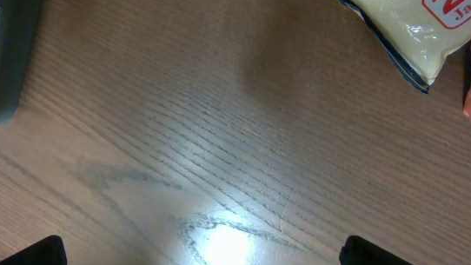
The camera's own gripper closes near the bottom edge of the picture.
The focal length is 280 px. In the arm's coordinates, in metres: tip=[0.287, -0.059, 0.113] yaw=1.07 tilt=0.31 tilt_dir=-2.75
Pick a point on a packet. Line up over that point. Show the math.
Packet: at (422, 26)
Spot straight below the gripper: (239, 156)
Error right in the image ~ 0.087 m
Error up in the image ~ 0.083 m
Image right, in the arm's axes = (cos(yaw), sin(yaw)) = (cos(1.07), sin(1.07)) = (0.480, 0.877)
Image up, in the arm's axes = (-sin(yaw), cos(yaw)) = (-0.877, 0.480)
Move = error right * image right + error up * image up = 0.087 * (0.480, 0.877) + 0.083 * (-0.877, 0.480) = (-0.031, 0.116) m
Target = tip + move = (0.287, -0.059) + (-0.031, 0.116) = (0.256, 0.057) m
Length of the move = sqrt((-0.031)**2 + 0.116**2) = 0.120 m
Lined up before moving (within 0.02 m)? 0.120 >= 0.02, so no
